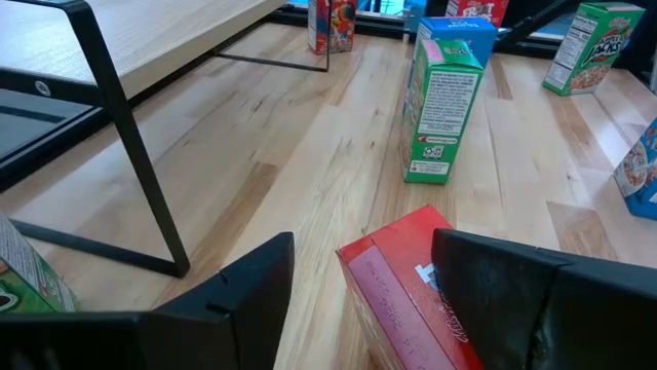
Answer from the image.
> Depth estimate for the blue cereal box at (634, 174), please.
about 33.1 centimeters
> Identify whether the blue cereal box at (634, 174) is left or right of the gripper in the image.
right
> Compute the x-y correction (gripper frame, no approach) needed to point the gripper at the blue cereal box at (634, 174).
right by 29.4 centimeters, down by 4.4 centimeters
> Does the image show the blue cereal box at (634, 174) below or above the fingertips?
above
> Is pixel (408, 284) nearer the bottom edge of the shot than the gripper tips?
yes
